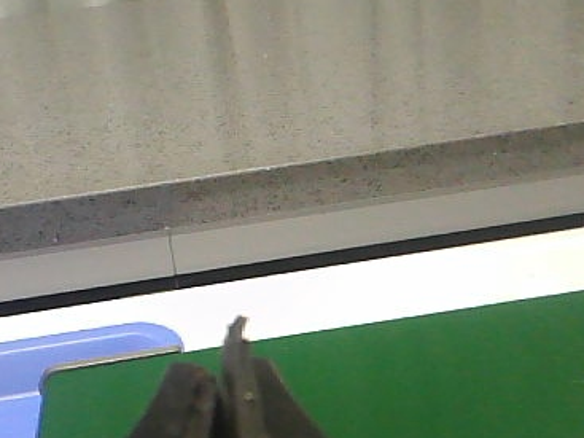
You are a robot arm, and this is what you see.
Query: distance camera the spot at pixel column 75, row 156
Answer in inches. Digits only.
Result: 24.5
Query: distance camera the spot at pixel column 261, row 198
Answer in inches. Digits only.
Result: 23.2
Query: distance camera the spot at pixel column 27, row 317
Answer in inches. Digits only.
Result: 23.1
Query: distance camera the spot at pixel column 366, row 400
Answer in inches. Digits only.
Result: 15.2
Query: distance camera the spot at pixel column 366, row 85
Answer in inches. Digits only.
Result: 28.4
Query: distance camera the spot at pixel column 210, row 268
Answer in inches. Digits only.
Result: 24.2
